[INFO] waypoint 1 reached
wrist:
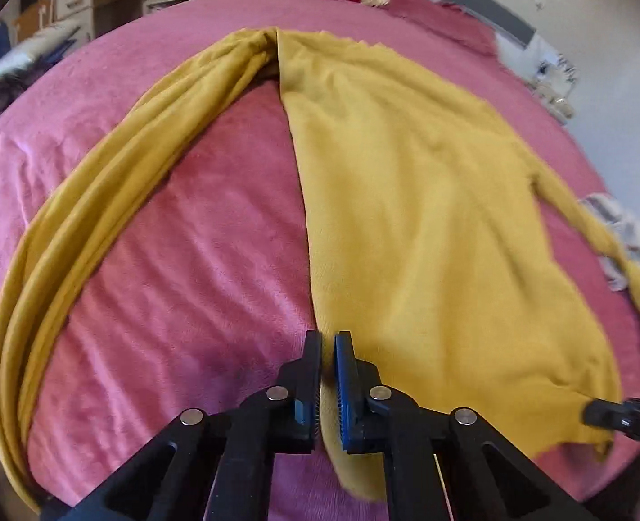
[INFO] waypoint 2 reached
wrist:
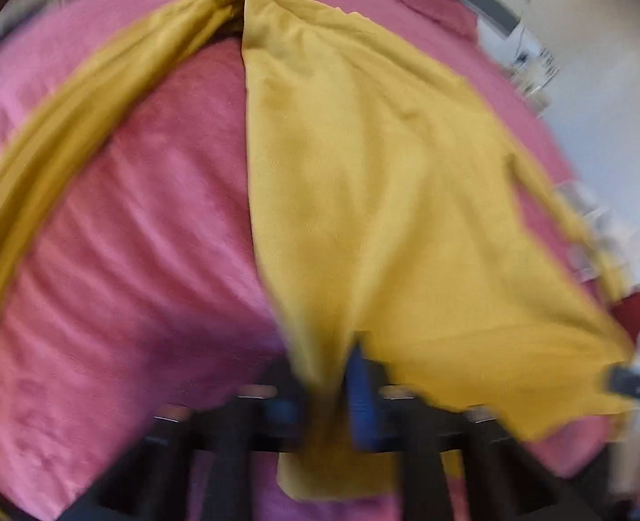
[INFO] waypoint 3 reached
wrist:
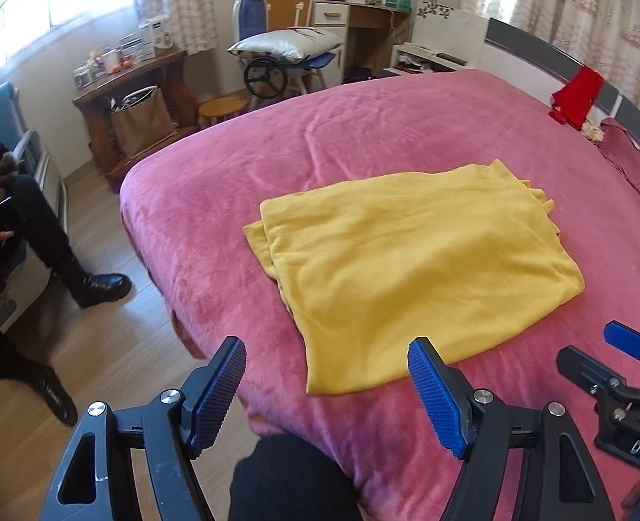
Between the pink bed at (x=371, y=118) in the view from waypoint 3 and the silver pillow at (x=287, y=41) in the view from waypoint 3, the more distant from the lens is the silver pillow.
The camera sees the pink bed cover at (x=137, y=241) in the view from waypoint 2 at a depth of 12 centimeters.
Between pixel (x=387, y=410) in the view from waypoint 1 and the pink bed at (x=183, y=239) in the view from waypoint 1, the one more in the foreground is pixel (x=387, y=410) in the view from waypoint 1.
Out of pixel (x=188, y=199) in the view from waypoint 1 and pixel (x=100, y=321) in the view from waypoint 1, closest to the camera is pixel (x=100, y=321) in the view from waypoint 1.
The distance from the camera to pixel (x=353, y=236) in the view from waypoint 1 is 17 centimeters.
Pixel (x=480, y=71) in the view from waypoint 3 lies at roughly 113 centimeters from the camera.
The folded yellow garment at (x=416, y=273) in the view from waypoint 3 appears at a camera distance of 25 centimeters.
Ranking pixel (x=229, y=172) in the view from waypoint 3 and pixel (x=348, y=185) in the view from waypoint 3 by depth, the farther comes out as pixel (x=229, y=172) in the view from waypoint 3.
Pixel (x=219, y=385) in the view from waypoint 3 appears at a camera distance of 8 centimeters.
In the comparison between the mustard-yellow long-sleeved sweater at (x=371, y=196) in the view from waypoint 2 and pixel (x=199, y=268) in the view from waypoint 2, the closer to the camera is pixel (x=199, y=268) in the view from waypoint 2.
